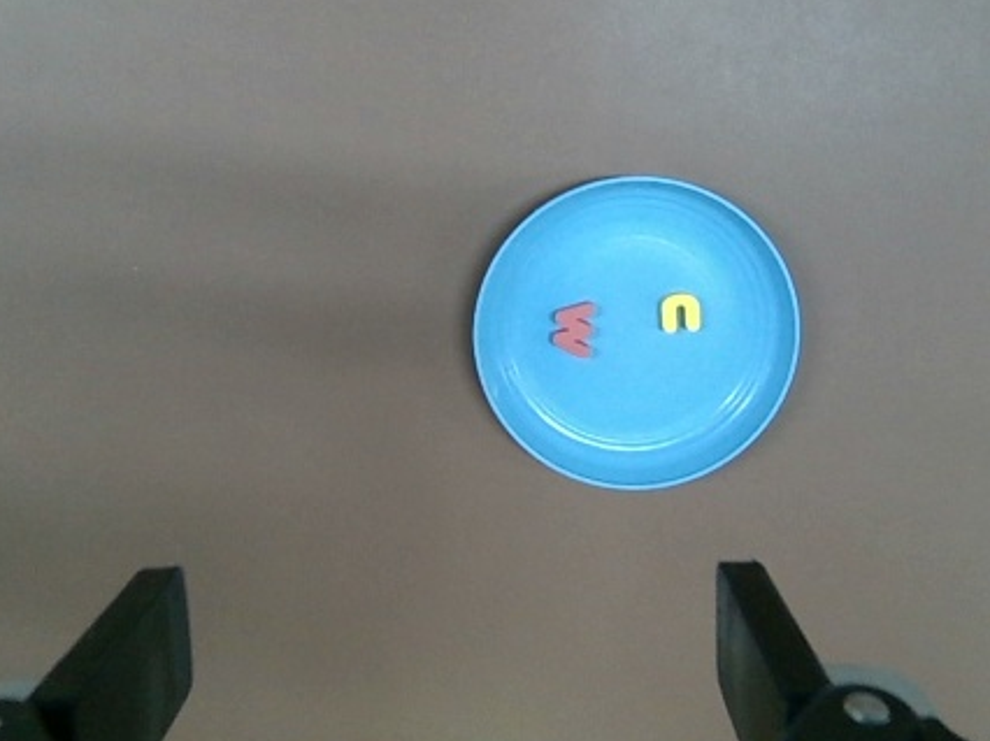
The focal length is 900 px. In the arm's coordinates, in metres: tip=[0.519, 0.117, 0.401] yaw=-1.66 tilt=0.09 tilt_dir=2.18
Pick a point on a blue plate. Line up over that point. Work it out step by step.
Blue plate: pixel (635, 321)
Where the gripper would land: (532, 239)
Gap right in the image ≈ 0.064 m
Gap up in the image ≈ -0.054 m
Image right, in the arm's axes = (cos(yaw), sin(yaw)) = (cos(-1.66), sin(-1.66)) = (-0.089, -0.996)
Image up, in the arm's axes = (-sin(yaw), cos(yaw)) = (0.996, -0.089)
Move = gap right · image right + gap up · image up = 0.064 · (-0.089, -0.996) + (-0.054) · (0.996, -0.089) = (-0.059, -0.059) m
Target = tip + move = (0.519, 0.117) + (-0.059, -0.059) = (0.460, 0.058) m
Length of the move = √((-0.059)² + (-0.059)²) = 0.083 m
Lined up to begin with (within 0.02 m)? 0.083 ≥ 0.02, so no
